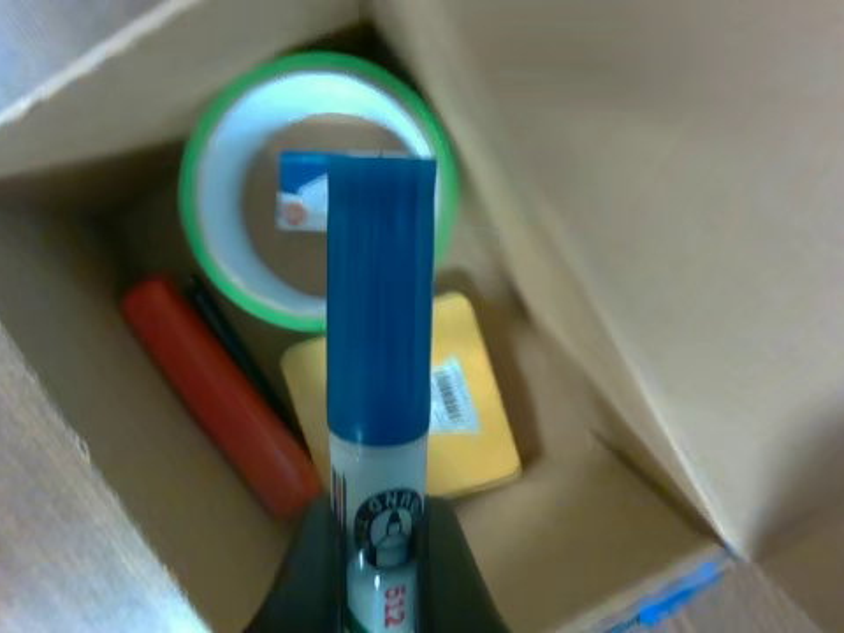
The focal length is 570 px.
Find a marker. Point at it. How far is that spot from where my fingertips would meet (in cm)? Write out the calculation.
Where the fingertips would meet: pixel (380, 524), depth ≈ 9.5 cm
Marker: pixel (380, 187), depth ≈ 7.1 cm
Ahead = object depth - fingertip depth = 7.1 - 9.5 = -2.4 cm
Right of the fingertips ≈ 0.0 cm
Down from the fingertips ≈ -5.1 cm
Total distance = √(ahead² + right² + down²) = √((-2.4)² + 0.0² + (-5.1)²) = 5.6 cm
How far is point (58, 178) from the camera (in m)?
0.177
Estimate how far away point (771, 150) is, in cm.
13.3
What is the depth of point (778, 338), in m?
0.138
